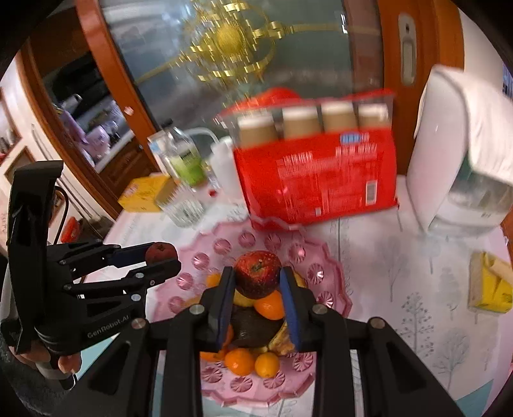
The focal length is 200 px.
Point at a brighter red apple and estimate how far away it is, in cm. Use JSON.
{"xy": [256, 277], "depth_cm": 11.8}
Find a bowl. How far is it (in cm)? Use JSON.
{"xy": [323, 273], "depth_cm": 24.9}
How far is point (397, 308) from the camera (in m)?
0.226
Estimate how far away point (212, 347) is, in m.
0.064
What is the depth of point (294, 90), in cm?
34.8
